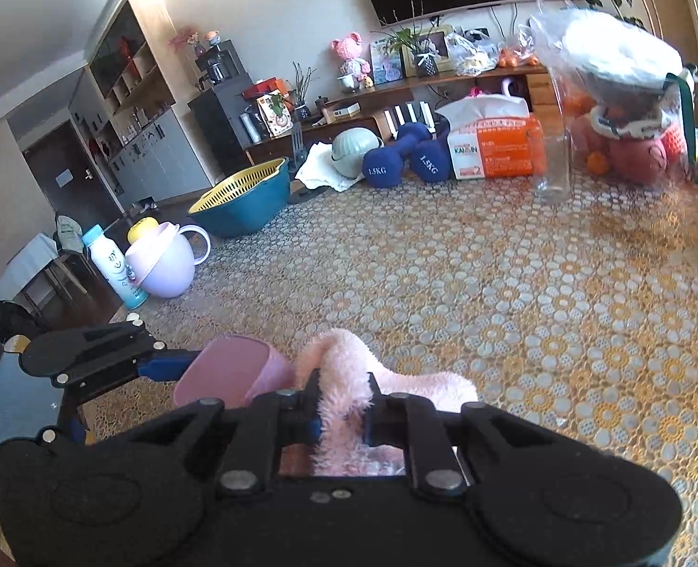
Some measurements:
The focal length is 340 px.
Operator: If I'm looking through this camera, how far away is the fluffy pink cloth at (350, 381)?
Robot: It's 11.6cm away.
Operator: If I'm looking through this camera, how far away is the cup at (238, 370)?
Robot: It's 15.1cm away.
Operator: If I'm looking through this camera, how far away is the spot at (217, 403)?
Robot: It's 8.3cm away.
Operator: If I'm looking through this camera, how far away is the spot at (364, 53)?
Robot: It's 179.1cm away.
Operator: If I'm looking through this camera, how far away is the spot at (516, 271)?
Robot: It's 28.3cm away.
